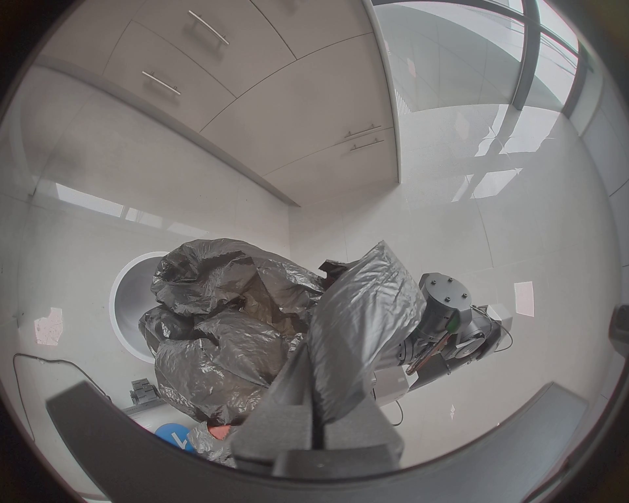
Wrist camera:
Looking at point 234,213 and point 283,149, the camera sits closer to point 283,149.
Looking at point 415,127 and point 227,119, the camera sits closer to point 227,119.
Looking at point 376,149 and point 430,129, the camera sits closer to point 376,149.
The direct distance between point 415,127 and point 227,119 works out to 115.0 centimeters.
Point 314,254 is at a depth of 108.6 centimeters.
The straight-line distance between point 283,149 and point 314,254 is 64.1 centimeters.
